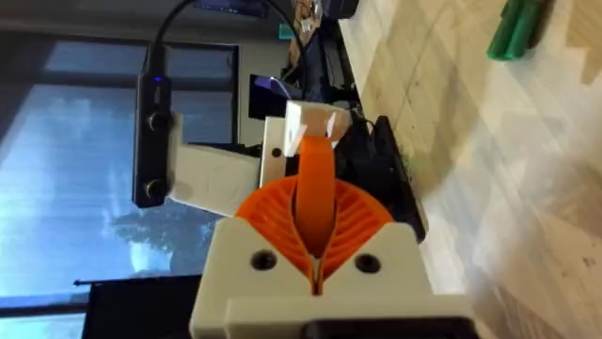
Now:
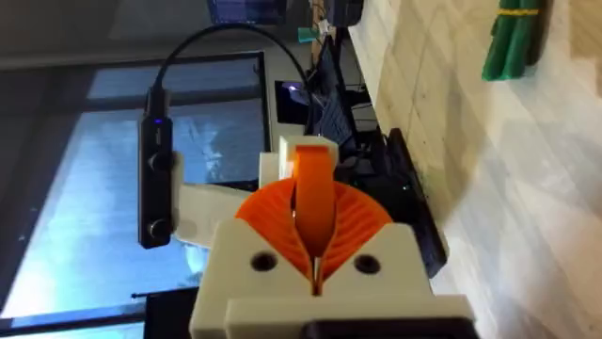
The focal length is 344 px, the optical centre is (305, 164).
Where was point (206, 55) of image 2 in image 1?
[178, 41]
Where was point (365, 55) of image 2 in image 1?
[355, 47]
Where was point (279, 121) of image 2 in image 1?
[250, 115]
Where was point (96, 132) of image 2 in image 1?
[48, 106]
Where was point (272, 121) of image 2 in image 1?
[242, 115]
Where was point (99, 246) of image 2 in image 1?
[41, 228]
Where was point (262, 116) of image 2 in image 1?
[232, 110]
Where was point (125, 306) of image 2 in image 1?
[65, 294]
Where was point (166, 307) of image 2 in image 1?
[112, 298]
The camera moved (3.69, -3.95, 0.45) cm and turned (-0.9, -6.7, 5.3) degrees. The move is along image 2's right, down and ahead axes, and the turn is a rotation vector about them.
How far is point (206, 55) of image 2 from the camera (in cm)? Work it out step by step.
In image 1: (178, 41)
Lens distortion: small
Corrected for the turn = (178, 41) rotated by (0.9, 6.7, -5.3) degrees = (211, 50)
Disparity in x = 211 − 206 = 5 px, too small to triangulate
Depth ≈ 274.2 cm
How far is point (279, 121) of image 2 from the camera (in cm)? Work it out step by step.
In image 1: (250, 115)
Lens distortion: small
Corrected for the turn = (250, 115) rotated by (0.9, 6.7, -5.3) degrees = (286, 114)
Disparity in x = 286 − 279 = 7 px, too small to triangulate
Depth ≈ 187.6 cm
